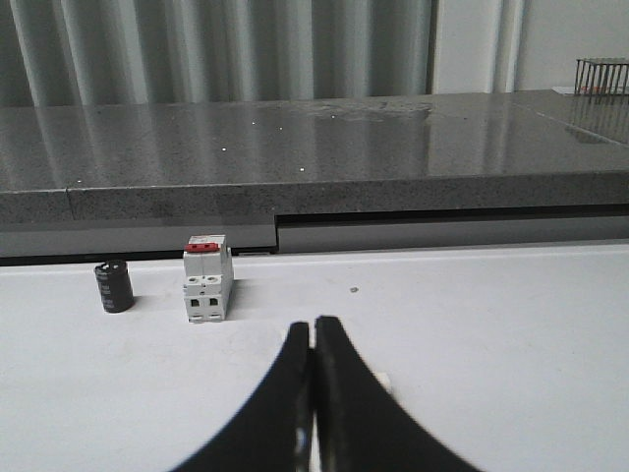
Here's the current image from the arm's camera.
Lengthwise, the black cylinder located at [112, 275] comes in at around 2.0 in.
